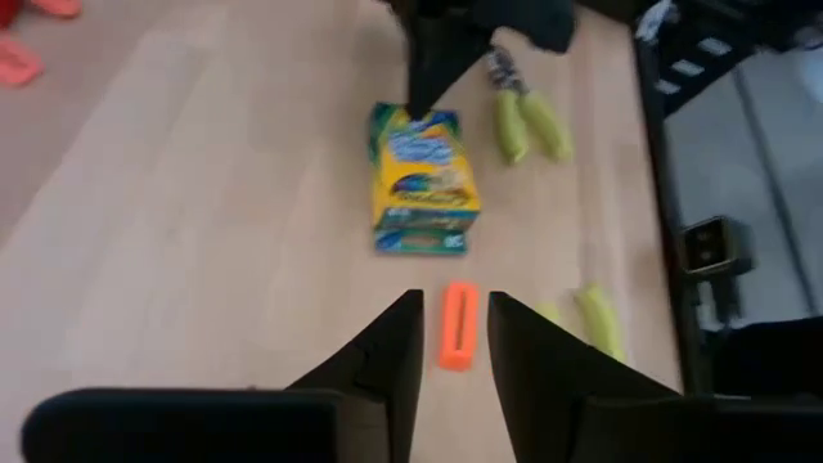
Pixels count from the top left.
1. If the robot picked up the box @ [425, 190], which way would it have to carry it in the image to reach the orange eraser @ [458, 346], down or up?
down
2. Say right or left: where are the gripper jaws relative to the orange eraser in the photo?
left
